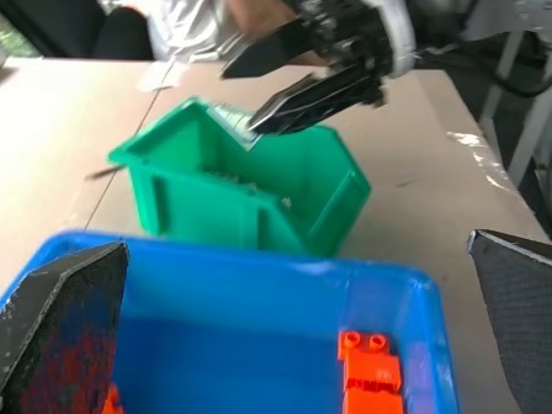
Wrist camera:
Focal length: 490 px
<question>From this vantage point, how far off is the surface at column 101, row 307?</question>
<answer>8.2 centimeters</answer>
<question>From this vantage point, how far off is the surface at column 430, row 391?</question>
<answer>21.3 centimeters</answer>
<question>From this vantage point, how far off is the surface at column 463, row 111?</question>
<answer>54.4 centimeters</answer>
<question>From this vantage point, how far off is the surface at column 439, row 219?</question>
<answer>37.7 centimeters</answer>
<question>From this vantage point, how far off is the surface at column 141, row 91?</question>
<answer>61.8 centimeters</answer>
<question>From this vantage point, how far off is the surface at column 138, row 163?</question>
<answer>33.7 centimeters</answer>
